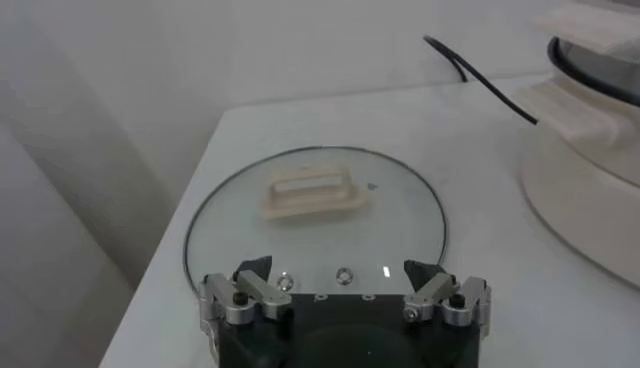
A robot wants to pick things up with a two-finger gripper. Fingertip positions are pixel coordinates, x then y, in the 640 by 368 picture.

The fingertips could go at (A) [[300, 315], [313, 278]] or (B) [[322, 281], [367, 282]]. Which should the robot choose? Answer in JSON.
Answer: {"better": "B", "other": "misses"}

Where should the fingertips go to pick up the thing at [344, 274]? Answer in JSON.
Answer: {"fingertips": [[344, 297], [345, 266]]}

